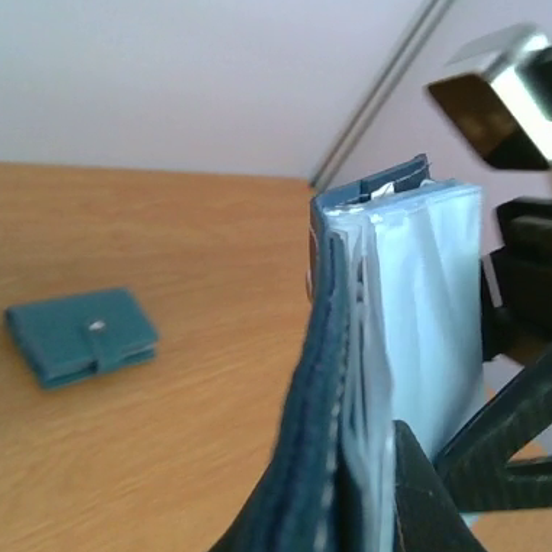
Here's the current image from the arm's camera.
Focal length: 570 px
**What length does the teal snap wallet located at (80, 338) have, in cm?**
Estimated 10.4cm.

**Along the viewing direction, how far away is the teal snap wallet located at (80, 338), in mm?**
I'd say 455mm.

